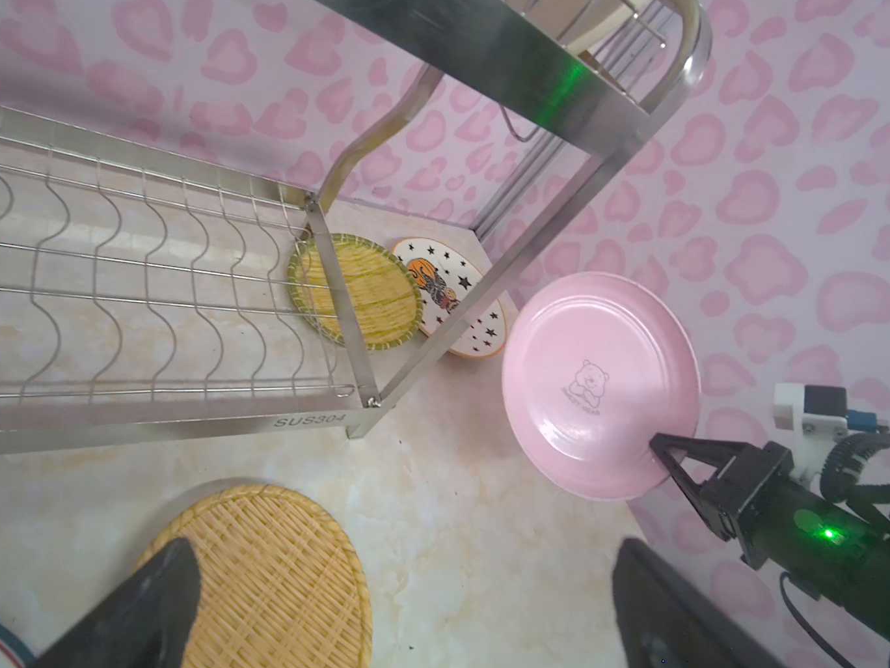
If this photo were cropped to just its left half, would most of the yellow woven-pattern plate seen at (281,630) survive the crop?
yes
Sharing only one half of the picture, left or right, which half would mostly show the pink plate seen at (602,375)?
right
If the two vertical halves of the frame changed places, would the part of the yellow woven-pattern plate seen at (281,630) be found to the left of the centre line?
no
